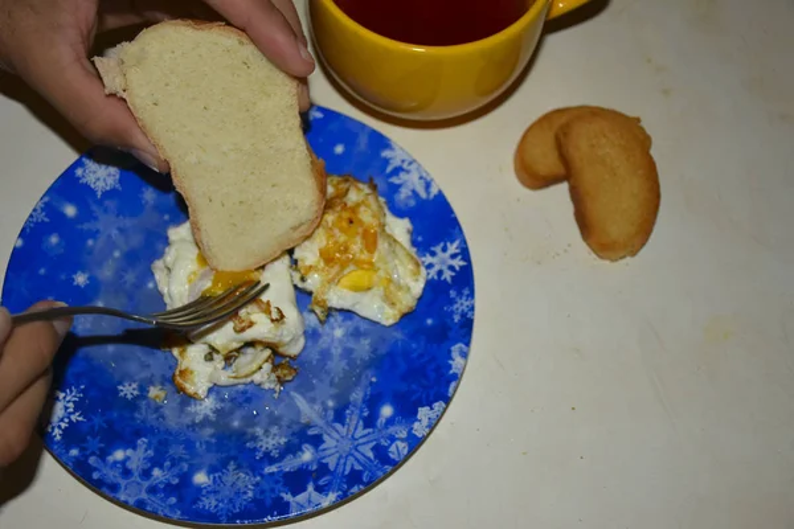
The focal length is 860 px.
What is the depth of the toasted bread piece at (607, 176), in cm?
44.0
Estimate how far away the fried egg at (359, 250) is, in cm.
39.4
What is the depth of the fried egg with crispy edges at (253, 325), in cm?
38.6
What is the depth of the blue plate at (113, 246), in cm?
39.0
